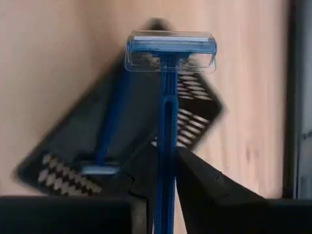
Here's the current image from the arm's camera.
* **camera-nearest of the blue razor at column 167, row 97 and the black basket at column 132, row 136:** the blue razor
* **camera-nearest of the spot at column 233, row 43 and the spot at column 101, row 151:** the spot at column 101, row 151
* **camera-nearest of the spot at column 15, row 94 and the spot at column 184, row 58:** the spot at column 184, row 58
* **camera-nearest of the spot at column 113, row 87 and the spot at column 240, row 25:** the spot at column 113, row 87
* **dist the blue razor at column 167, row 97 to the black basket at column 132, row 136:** 13 cm
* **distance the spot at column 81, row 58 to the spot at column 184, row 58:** 12 cm
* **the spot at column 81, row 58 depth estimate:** 19 cm
